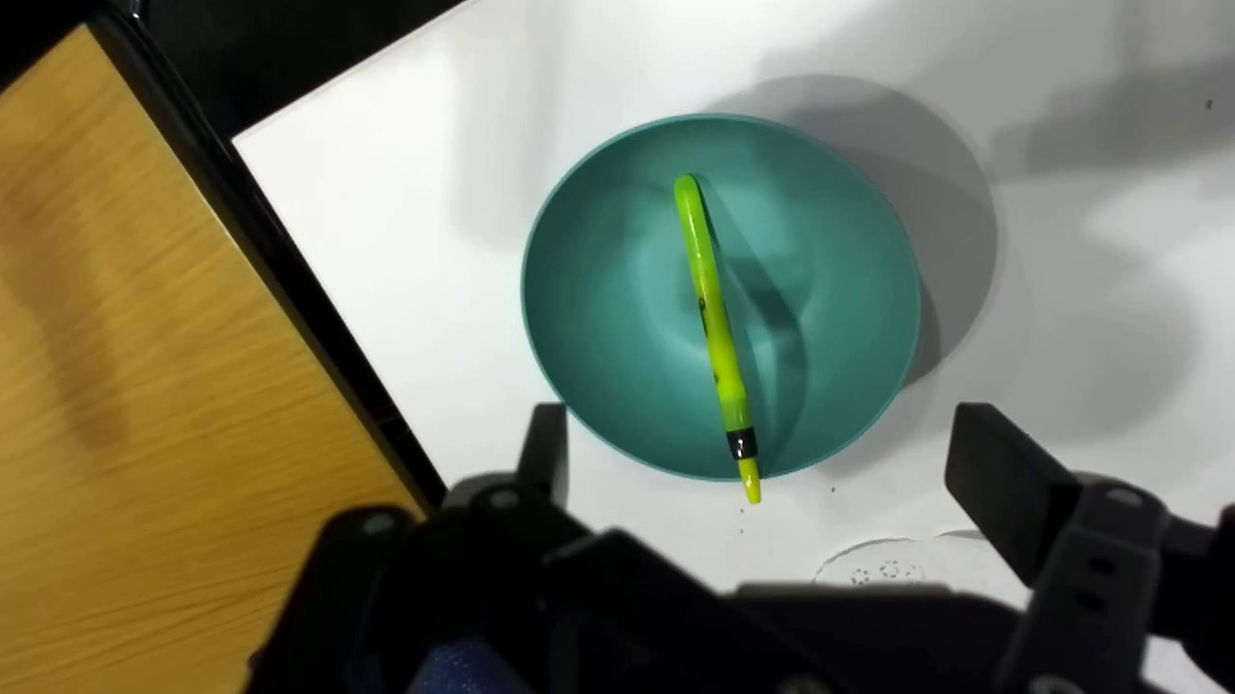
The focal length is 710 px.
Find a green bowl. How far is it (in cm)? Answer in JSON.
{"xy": [608, 290], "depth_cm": 37.0}
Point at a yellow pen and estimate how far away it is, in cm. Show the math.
Pixel: (719, 338)
Opposite edges: (685, 175), (754, 504)
Size in the image = √((754 - 685)² + (504 - 175)²) = 336 px
Actual size ≈ 16.5 cm
Distance from the camera = focal length · actual size / size in the image = 710 · 16.5 / 336 = 34.9 cm
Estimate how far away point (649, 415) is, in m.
0.365
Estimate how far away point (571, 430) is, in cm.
42.8
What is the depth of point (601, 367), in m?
0.364
